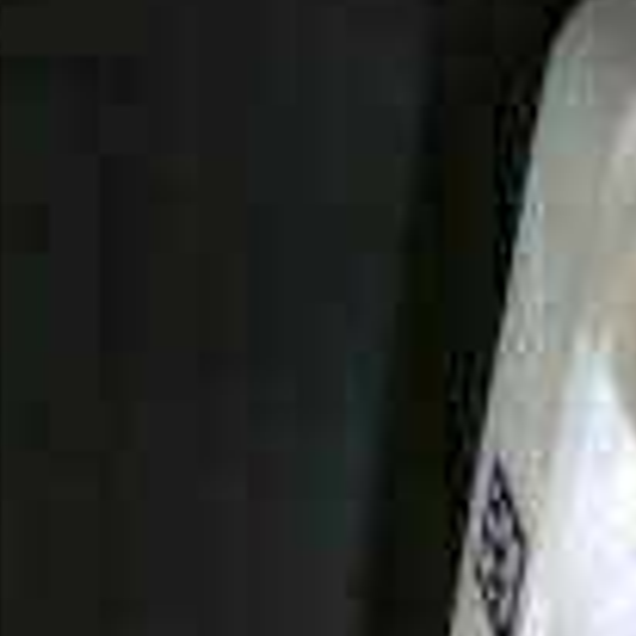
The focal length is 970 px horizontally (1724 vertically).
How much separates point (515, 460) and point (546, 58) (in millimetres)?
50

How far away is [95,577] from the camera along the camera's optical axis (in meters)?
0.219

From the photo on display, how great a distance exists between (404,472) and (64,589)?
0.255 feet

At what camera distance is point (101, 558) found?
8.60 inches

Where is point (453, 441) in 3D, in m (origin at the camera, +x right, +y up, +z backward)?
(0.032, -0.016, -0.229)

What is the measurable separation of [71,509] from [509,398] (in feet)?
0.317

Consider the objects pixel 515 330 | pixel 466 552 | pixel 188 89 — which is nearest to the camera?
pixel 188 89

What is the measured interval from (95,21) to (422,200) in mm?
71

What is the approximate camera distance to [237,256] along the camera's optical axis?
8.05 inches

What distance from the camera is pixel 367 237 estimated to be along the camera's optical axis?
0.687ft

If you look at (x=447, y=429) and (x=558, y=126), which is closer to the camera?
(x=558, y=126)

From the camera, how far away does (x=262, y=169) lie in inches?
7.87

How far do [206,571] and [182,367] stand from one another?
31 millimetres

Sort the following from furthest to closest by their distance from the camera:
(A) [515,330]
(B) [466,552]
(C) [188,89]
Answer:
(B) [466,552], (A) [515,330], (C) [188,89]

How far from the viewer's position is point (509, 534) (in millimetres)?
216

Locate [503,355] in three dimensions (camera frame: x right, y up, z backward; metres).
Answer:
(0.042, -0.005, -0.219)

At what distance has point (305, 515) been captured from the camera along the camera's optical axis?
0.226 m

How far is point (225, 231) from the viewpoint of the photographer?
20.2 cm

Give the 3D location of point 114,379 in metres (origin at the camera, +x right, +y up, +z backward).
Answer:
(-0.043, -0.007, -0.207)

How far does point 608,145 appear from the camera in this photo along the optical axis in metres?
0.181

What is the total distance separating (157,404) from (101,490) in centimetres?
1.7

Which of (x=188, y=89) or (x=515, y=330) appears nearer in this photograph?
(x=188, y=89)
